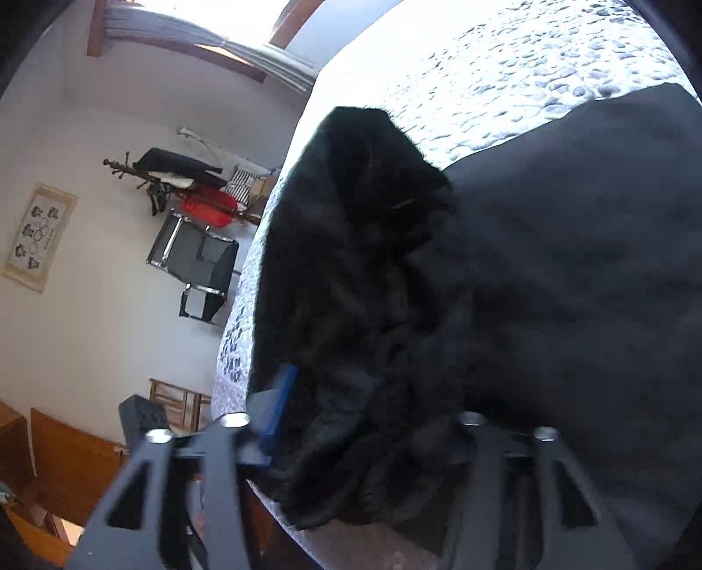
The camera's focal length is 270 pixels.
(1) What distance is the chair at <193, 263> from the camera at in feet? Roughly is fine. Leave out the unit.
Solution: 6
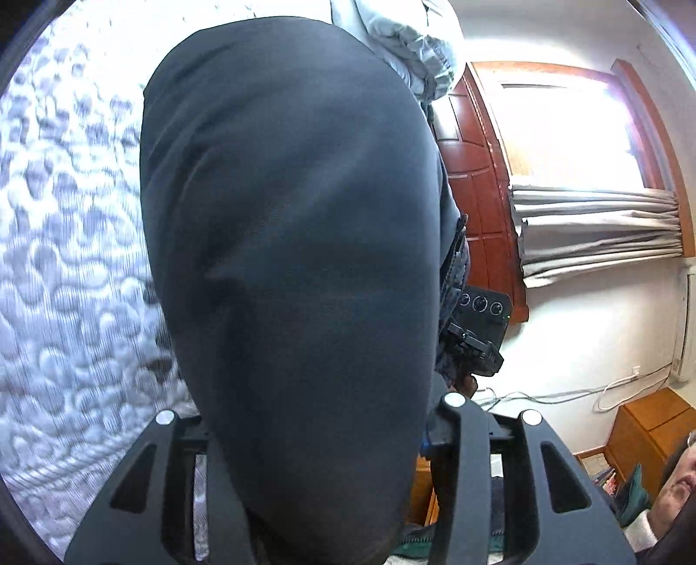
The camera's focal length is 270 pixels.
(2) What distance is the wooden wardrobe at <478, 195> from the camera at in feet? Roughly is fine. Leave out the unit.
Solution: 4
